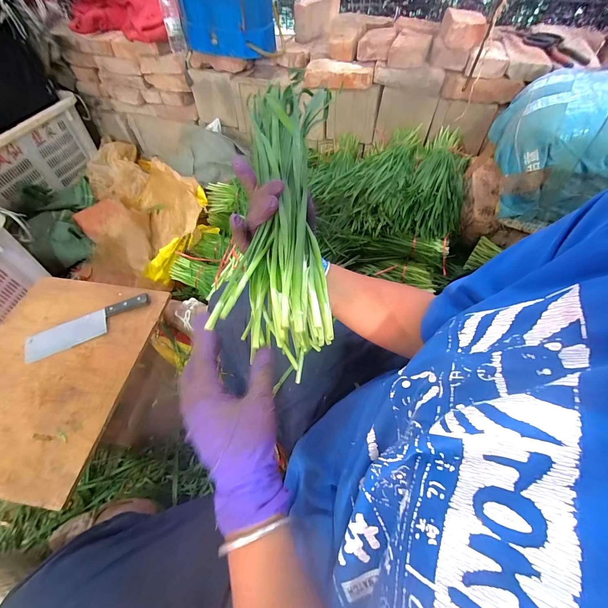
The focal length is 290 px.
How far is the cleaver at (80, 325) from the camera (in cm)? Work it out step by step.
Edges: (23, 353), (149, 304)
Physical span ≈ 31.0 cm
Span in pixels = sqrt((149 - 23)^2 + (353 - 304)^2) = 135 px
Distance = focal length * physical span / span in pixels = 290 * 31.0 / 135 = 66.6 cm
